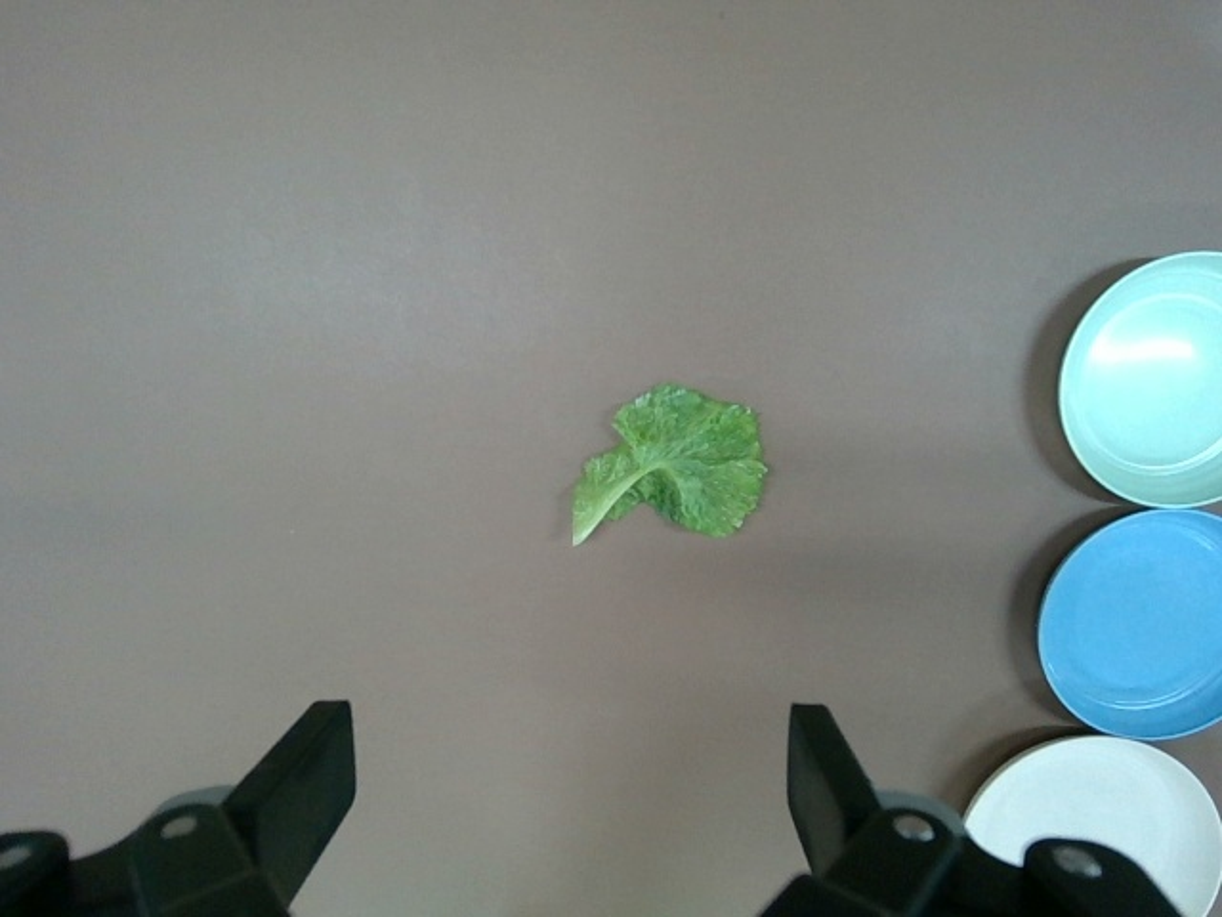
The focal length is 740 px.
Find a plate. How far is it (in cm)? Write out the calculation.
Location: (1142, 354)
Opposite edges: (1140, 268), (1140, 503)
Apparent span = 503 - 268 = 235 px
Real span ~ 18.3 cm
Distance from the camera = focal length * real span / apparent span = 740 * 18.3 / 235 = 57.6 cm
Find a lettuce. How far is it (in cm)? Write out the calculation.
Location: (684, 459)
Opposite edges: (584, 466), (760, 456)
Apparent span = sqrt((760 - 584)**2 + (466 - 456)**2) = 176 px
Real span ~ 14.1 cm
Distance from the camera = focal length * real span / apparent span = 740 * 14.1 / 176 = 59.3 cm
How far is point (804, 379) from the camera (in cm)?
59.8
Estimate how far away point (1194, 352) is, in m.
0.580
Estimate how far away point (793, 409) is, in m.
0.601
